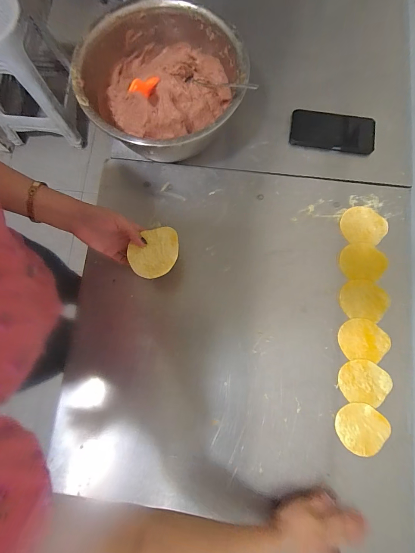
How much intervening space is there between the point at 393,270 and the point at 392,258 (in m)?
0.02

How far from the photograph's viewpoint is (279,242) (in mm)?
546

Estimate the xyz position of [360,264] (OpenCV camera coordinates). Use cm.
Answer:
(28.4, -2.2, 53.4)

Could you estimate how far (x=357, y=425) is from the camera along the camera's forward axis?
484 millimetres

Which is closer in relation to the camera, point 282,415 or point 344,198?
point 282,415

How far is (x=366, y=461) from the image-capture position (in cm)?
47.8

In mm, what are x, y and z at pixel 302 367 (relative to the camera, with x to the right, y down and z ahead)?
(167, 159, 506)

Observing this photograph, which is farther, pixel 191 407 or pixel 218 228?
pixel 218 228

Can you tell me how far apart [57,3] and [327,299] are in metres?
2.16

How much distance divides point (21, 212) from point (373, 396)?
63.1cm

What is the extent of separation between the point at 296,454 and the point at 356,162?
553 mm

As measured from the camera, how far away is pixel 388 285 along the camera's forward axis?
55.5cm

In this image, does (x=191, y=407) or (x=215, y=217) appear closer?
(x=191, y=407)

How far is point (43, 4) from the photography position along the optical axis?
1.53 m

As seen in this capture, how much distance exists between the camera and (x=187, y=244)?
546 mm

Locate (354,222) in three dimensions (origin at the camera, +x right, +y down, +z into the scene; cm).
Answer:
(27.9, -10.4, 54.9)

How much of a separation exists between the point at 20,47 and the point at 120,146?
0.89m

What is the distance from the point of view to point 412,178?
573mm

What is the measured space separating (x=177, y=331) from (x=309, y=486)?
32.7 centimetres

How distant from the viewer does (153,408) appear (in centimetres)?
49.2

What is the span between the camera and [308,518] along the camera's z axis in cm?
42.7
